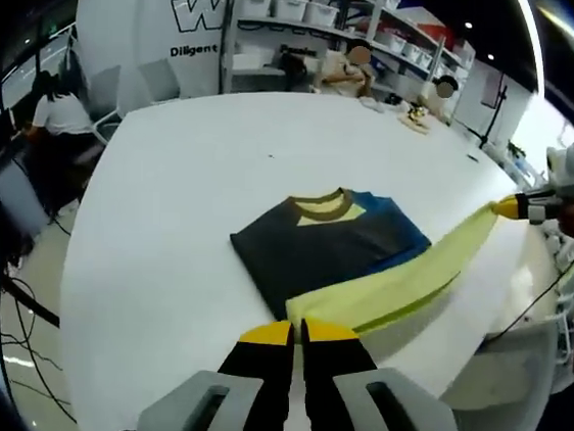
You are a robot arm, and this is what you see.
the brown collar located at (320, 201) distance to camera ... 40.9 cm
distance from the big white table located at (166, 213) to the brown collar located at (320, 201) ... 28.5 cm
farther from camera (the point at (318, 140) vs the big white table located at (166, 213)) ... The point at (318, 140)
